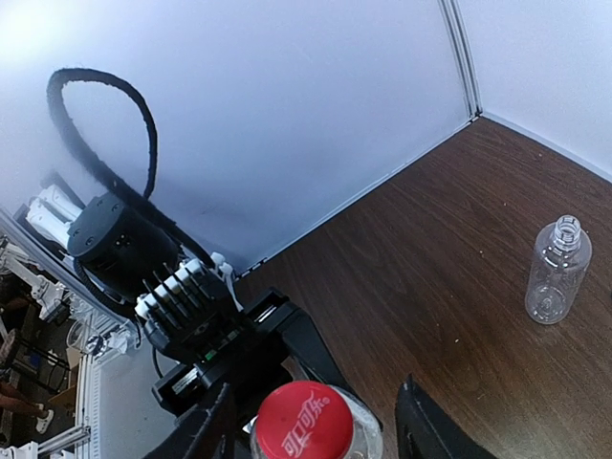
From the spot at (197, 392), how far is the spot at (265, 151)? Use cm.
In the real scene, the spot at (197, 392) and the spot at (265, 151) are separated by 50.7 cm, point to point.
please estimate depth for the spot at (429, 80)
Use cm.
The spot at (429, 80) appears at a camera distance of 65.3 cm.
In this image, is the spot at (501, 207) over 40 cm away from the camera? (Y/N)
Y
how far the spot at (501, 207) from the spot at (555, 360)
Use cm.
The straight-line distance between the spot at (501, 207) and the spot at (555, 360) is 28.2 cm.
